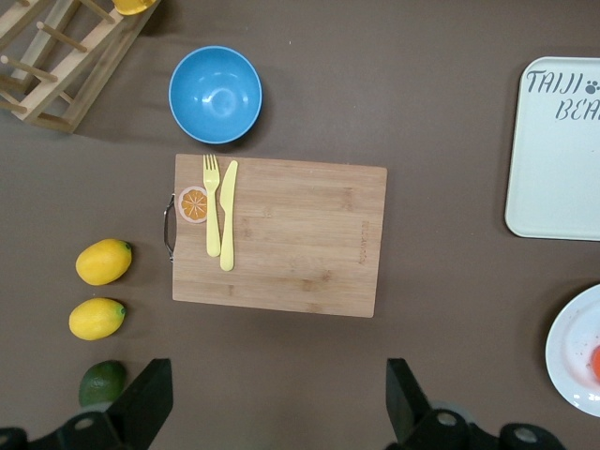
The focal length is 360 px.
In the plane normal to the approach direction, the tool must move to align with the wooden cutting board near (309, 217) by 0.020 meters right and 0.044 meters up.
Distance from the claw tips to the orange near (192, 197) is estimated at 0.449 meters.
Moving straight along its axis, the tool tip reaches the level of the wooden cutting board after 0.403 meters.
